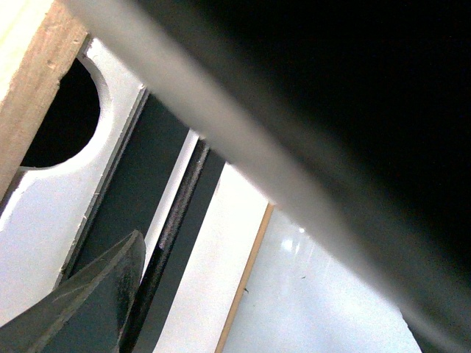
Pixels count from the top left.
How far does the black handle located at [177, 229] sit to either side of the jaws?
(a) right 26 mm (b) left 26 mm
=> (b) left 26 mm
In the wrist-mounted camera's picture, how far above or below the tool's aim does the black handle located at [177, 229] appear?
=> up 12 mm
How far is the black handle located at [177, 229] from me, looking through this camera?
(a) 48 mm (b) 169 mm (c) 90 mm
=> (c) 90 mm
